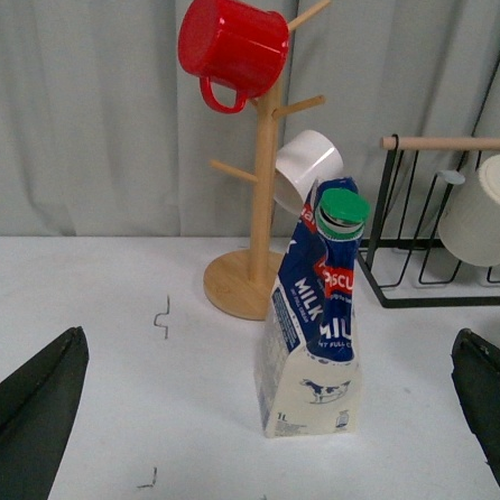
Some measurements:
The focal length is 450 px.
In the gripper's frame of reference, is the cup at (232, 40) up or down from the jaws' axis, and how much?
up: 1.1 inches

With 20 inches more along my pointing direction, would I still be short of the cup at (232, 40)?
nope

